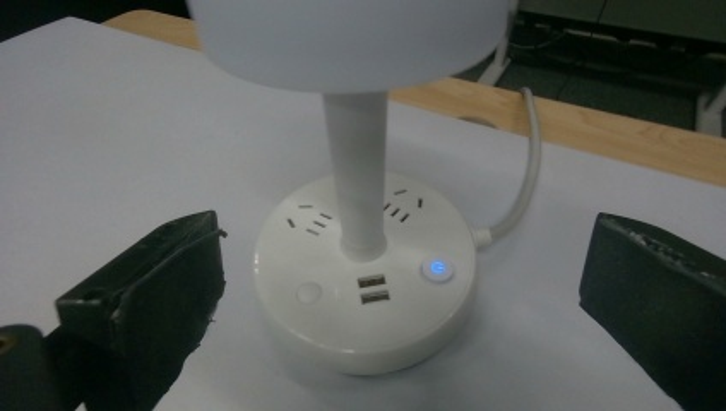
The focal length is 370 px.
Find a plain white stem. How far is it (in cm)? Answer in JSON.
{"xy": [353, 110], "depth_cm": 12.5}
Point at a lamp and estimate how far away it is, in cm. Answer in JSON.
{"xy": [367, 250], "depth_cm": 18.1}
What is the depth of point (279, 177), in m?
0.273
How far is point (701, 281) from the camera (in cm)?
6.3
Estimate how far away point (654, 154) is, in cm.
30.6
